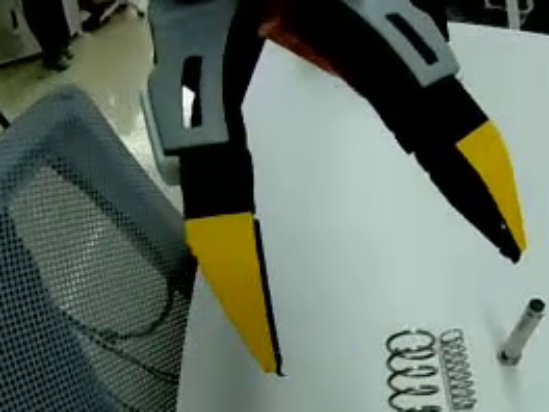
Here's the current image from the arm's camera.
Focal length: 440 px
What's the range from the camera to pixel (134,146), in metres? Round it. It's roughly 1.96 m from the lens.
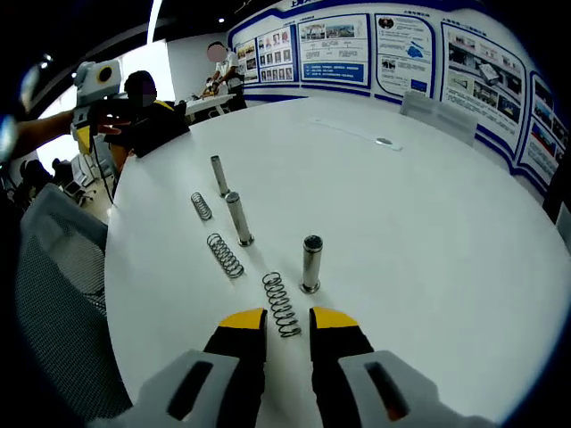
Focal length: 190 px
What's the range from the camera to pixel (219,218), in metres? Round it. It's roughly 0.22 m from the lens.
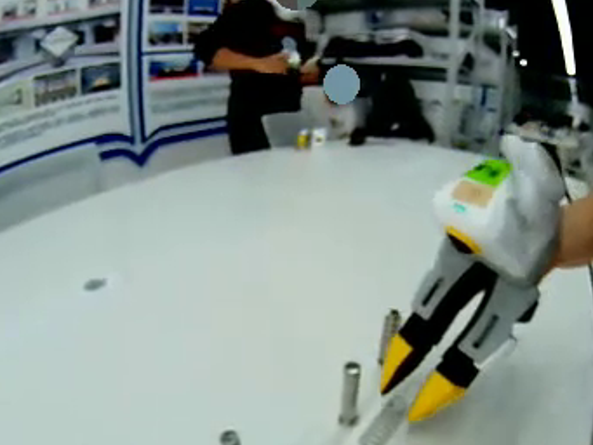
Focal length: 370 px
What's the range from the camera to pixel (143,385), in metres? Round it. It's roughly 0.30 m from the lens.
